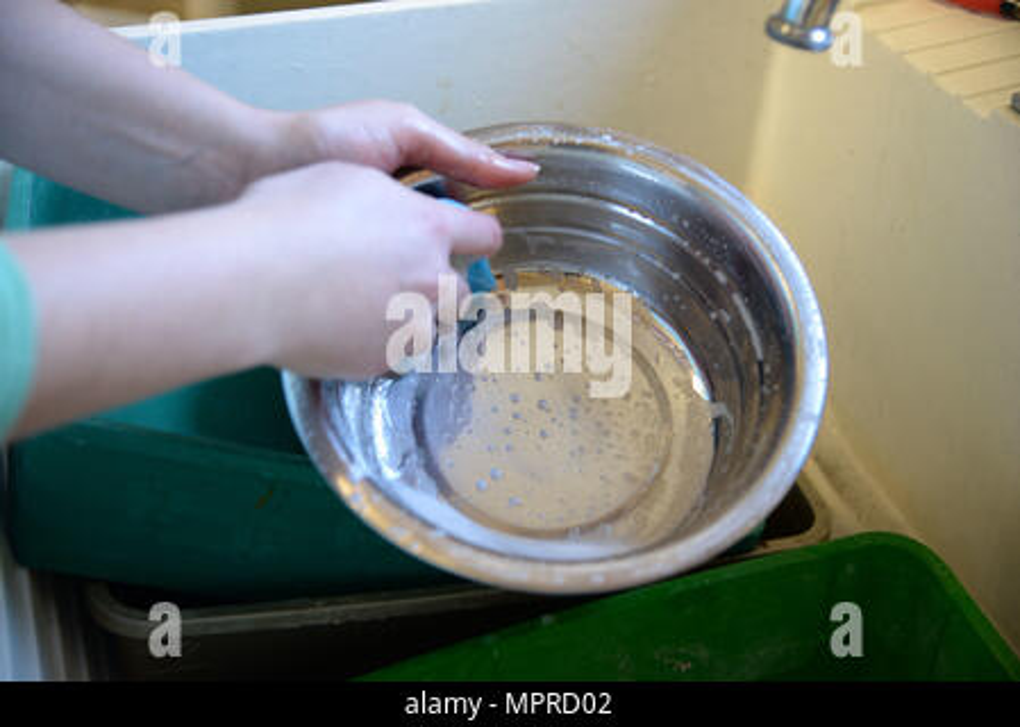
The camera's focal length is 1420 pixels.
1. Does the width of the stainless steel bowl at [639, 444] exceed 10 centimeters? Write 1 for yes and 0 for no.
1
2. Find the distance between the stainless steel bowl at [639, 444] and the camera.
80.9 centimeters
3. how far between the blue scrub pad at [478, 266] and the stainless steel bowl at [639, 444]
13.7 centimeters
